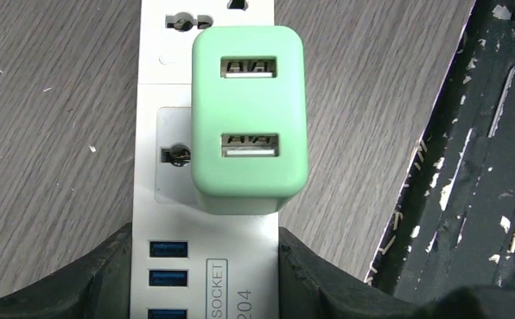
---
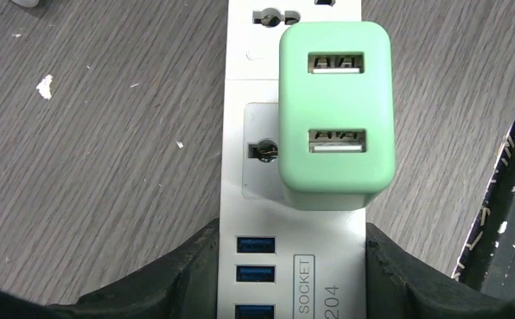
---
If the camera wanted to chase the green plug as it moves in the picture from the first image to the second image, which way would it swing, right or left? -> right
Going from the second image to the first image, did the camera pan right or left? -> right
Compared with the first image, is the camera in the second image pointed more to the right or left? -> left
